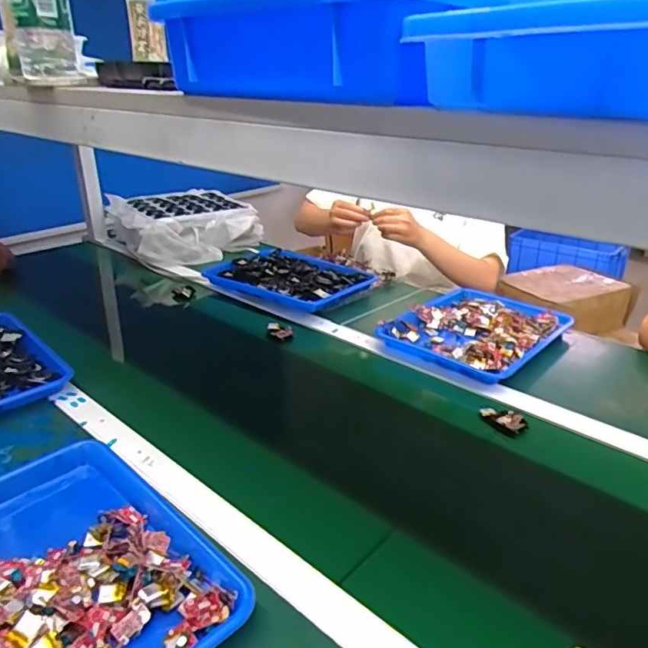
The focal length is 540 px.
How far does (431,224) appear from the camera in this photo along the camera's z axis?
1.225 m

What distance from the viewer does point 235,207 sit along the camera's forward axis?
54.79 inches

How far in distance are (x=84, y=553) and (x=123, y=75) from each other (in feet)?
1.572

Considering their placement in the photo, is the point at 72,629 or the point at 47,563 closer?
the point at 72,629

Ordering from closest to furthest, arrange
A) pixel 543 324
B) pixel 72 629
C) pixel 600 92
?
pixel 600 92 → pixel 72 629 → pixel 543 324

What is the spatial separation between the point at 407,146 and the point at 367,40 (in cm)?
6.1

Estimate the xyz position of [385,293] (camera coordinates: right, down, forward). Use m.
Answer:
(0.136, -0.069, 1.192)

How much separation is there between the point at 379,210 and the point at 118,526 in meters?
0.780

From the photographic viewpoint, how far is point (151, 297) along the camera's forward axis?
1.358 meters

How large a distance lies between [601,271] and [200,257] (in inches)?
79.22

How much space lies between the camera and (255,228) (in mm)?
1403

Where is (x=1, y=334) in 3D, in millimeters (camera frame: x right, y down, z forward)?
(-532, 17, 905)

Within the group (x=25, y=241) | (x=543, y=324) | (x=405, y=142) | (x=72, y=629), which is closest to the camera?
(x=405, y=142)

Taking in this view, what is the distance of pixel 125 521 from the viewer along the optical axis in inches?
22.03

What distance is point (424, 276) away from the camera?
4.248ft

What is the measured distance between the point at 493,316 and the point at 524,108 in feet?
2.508

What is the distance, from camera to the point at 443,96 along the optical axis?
11.15 inches

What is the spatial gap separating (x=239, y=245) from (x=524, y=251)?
5.881 ft

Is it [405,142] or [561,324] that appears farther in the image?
[561,324]

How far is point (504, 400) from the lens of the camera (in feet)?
2.611

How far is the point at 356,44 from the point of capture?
0.995ft

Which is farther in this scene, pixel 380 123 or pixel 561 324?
pixel 561 324

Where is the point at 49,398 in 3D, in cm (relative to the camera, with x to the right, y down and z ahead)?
(-38.4, 10.4, 76.9)
